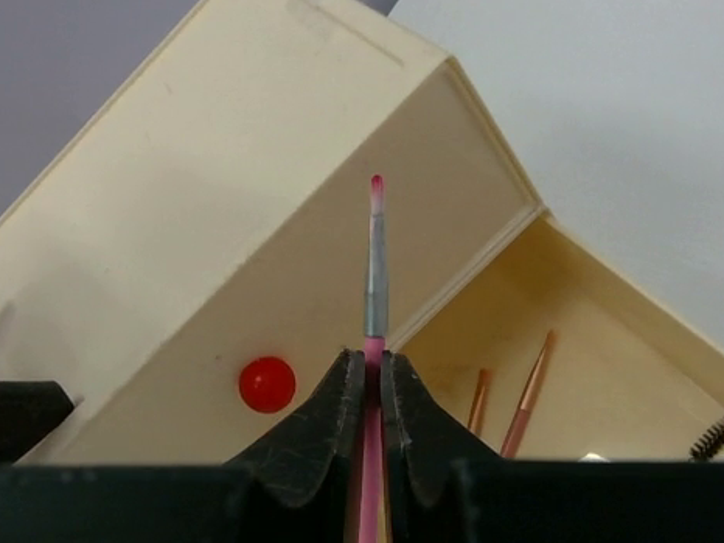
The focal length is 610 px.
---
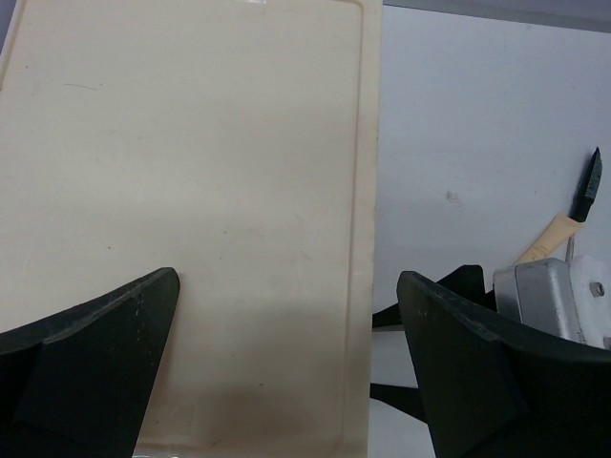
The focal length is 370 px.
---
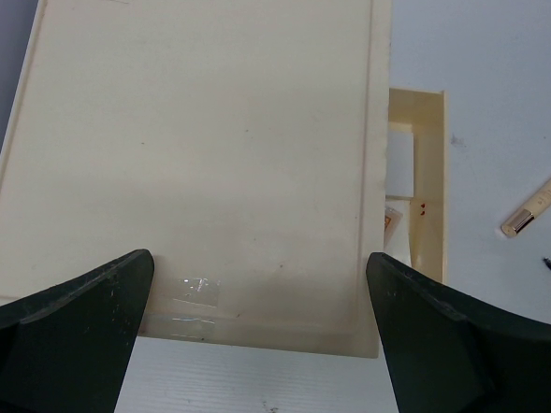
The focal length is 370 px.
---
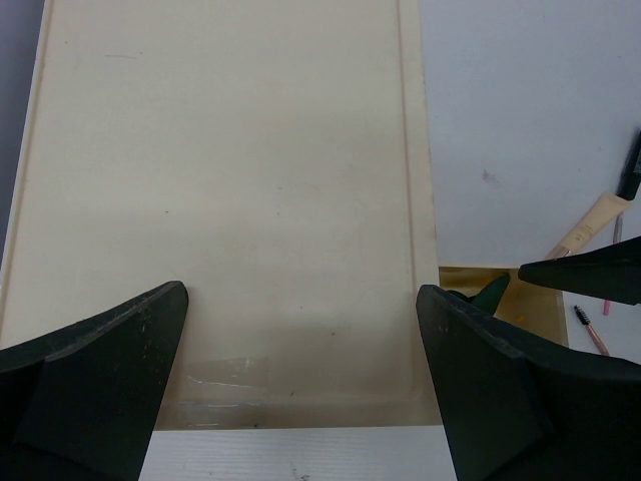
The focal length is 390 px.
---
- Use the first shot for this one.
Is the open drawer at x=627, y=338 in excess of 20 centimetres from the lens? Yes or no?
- Yes.
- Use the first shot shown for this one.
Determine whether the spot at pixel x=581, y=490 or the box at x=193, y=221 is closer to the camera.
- The spot at pixel x=581, y=490.
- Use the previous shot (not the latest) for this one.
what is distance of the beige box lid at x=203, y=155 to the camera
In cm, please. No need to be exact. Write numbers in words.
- Sixteen centimetres.
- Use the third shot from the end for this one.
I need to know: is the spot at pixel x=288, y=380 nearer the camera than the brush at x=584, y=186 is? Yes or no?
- Yes.
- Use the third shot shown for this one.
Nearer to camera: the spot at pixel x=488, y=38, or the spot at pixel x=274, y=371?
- The spot at pixel x=274, y=371.
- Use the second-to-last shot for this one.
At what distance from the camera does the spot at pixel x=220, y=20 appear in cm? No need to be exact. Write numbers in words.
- Eighteen centimetres.
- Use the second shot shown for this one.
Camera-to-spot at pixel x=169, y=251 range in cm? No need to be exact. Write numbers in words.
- Fifteen centimetres.
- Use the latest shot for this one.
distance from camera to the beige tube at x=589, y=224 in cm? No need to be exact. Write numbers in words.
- Forty centimetres.
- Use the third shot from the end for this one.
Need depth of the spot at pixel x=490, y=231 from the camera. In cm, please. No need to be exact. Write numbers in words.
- Forty-two centimetres.
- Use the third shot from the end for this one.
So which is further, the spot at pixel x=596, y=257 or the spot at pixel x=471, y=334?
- The spot at pixel x=596, y=257.
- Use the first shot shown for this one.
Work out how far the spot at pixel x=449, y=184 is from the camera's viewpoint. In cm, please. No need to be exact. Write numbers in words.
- Twenty centimetres.
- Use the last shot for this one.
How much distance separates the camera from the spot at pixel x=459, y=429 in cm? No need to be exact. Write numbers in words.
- Eleven centimetres.
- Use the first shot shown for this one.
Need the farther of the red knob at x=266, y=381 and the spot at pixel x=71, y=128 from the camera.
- The spot at pixel x=71, y=128.
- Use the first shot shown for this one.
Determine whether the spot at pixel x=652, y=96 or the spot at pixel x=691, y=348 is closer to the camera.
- The spot at pixel x=691, y=348.
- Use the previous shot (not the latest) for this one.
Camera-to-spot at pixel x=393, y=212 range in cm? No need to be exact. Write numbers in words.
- Forty centimetres.
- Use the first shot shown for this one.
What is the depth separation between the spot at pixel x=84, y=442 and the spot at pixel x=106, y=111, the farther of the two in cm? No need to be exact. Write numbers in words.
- Ten centimetres.
